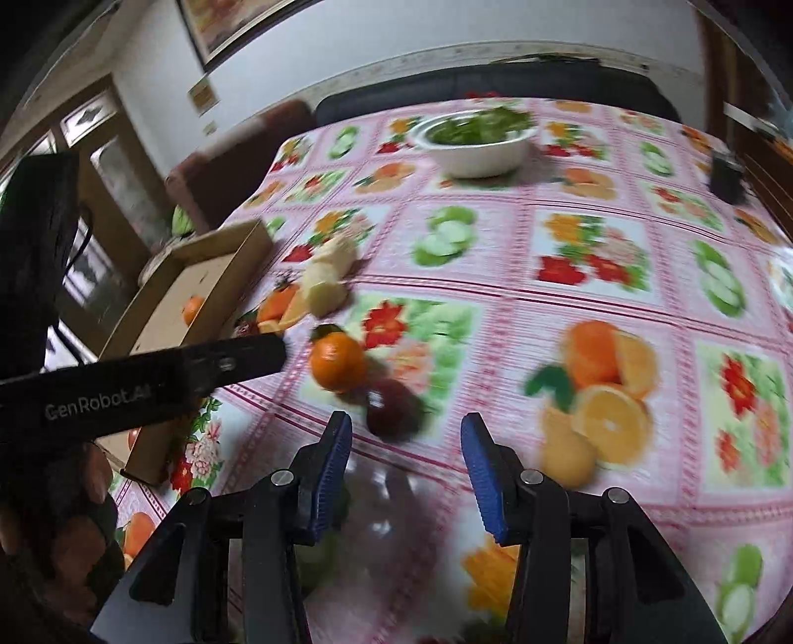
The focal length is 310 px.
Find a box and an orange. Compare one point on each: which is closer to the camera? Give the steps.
Box: at (216, 267), depth: about 33.5 cm
Orange: at (337, 360), depth: about 15.9 cm
Comparison: 15.9 < 33.5
Answer: orange
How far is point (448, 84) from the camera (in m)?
1.01
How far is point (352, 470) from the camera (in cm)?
14.7
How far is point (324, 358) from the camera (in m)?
0.16
